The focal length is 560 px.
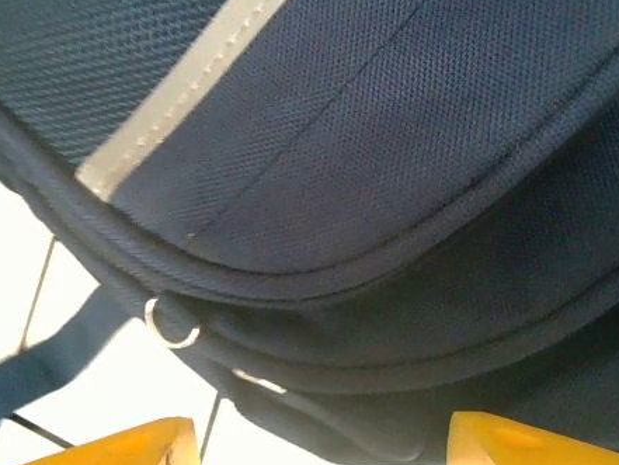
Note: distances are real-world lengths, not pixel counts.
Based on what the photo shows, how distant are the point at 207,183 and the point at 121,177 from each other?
19 mm

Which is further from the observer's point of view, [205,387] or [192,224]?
[205,387]

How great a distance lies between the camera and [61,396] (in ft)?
0.755

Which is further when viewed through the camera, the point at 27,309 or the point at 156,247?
the point at 27,309

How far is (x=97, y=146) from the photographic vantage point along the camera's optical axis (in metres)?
0.108

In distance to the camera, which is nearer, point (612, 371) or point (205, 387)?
point (612, 371)

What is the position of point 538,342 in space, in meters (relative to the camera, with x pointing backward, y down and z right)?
(-0.097, 0.019, 0.040)

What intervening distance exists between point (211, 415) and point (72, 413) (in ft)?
0.215

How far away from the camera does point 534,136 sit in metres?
0.084

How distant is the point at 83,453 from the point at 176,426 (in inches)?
0.54

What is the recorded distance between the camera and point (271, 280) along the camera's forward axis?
99mm

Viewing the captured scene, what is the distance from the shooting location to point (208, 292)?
0.341 feet

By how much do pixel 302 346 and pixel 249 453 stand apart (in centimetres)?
10.9

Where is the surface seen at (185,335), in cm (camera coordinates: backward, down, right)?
(-11.3, 2.1, -2.5)

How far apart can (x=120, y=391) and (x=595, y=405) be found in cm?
17.8

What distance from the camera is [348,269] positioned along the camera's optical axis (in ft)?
0.310

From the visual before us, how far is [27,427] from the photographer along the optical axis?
0.234 metres

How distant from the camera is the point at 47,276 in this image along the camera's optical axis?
0.241 meters

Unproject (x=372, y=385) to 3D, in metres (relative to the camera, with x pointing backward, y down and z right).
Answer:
(-0.106, 0.029, 0.012)

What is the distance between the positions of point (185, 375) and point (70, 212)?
0.113m

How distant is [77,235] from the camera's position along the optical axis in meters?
0.120
